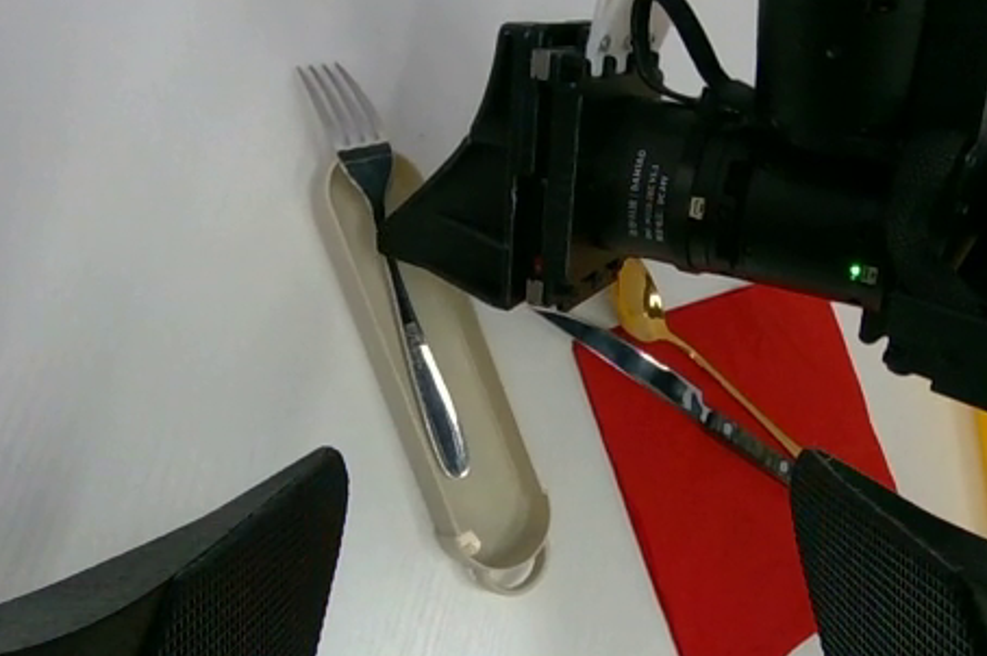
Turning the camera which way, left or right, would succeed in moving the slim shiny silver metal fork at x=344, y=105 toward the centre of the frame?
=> left
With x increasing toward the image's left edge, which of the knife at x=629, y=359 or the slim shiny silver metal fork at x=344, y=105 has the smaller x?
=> the knife
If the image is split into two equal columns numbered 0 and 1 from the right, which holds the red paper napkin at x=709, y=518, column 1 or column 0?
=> column 0
